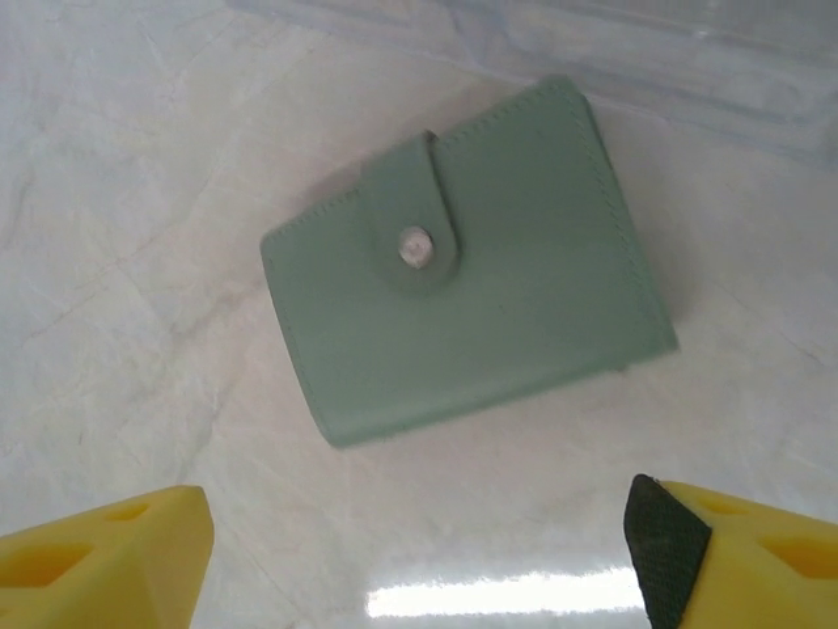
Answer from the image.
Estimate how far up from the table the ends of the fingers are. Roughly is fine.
Approximately 3 inches
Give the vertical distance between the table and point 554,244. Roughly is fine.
Approximately 1 inch
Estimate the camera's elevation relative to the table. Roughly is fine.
Approximately 6 inches
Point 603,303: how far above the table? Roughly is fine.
Approximately 1 inch
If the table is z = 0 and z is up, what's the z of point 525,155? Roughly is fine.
Approximately 1 inch
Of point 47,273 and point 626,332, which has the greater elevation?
Point 626,332
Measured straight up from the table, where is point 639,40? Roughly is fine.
Approximately 0 inches
